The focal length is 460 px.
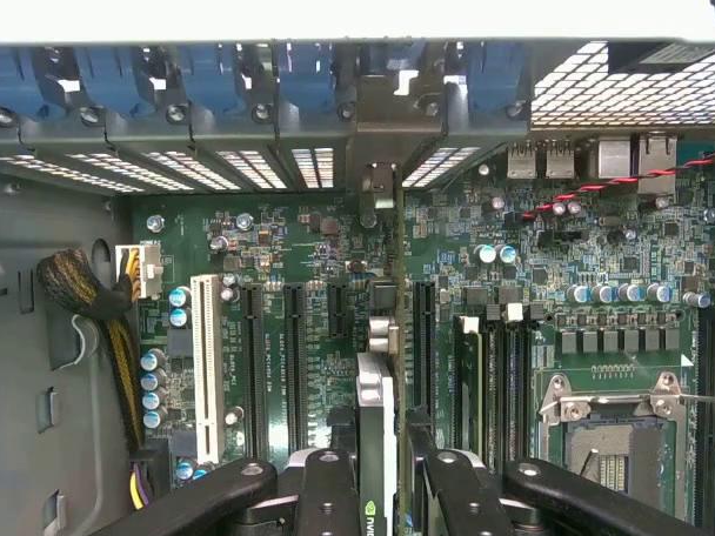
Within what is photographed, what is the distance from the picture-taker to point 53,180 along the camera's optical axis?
0.148 metres

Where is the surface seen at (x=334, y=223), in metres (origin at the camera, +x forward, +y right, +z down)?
(0.218, -0.011, -0.021)

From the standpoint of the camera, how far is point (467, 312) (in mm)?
223

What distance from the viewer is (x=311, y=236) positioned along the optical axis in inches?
8.61

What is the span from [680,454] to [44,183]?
0.307 meters

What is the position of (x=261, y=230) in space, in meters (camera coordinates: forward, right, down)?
(0.217, -0.045, -0.017)

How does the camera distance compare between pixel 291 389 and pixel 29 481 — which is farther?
pixel 291 389

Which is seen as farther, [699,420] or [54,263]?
[699,420]

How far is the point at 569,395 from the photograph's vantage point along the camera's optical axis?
22.7 centimetres

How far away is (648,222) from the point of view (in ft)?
0.742

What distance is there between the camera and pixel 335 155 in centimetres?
13.6

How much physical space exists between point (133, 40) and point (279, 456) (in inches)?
7.74

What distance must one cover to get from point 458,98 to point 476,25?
0.040 metres

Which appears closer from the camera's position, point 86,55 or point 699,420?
point 86,55

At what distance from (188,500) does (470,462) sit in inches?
2.36

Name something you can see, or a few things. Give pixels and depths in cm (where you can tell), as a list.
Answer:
- green motherboard (568, 247): 22.4 cm
- gpu (375, 387)

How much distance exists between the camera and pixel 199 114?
107 mm

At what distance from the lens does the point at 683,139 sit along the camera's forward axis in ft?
0.666
